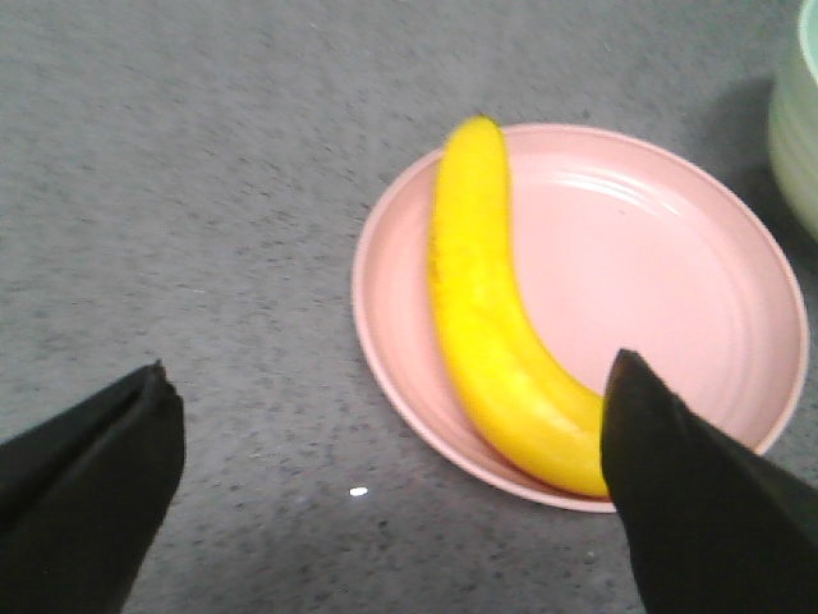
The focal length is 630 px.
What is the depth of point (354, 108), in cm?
37.0
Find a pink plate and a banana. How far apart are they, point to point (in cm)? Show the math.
Pink plate: at (640, 256), depth ≈ 30.8 cm
Banana: at (529, 408), depth ≈ 22.6 cm
Gap in the image plane ≈ 9.1 cm
Depth gap = 30.8 − 22.6 = 8.2 cm
Distance = √(gap in the image plane² + depth gap²) = √(9.1² + 8.2²) = 12.2 cm
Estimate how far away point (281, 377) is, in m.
0.276
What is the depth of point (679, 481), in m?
0.083
